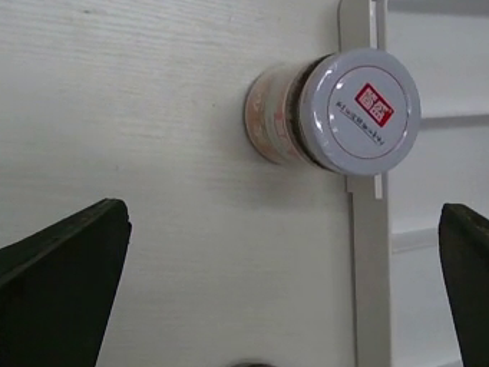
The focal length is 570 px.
Exercise: find the lateral displacement from the fingertips to the silver-lidded jar at (340,111). I need it in meters.
right: 0.023
Estimate the distance from the camera to the silver-lidded jar at (340,111). I need it in meters. Leave out the unit.
0.261
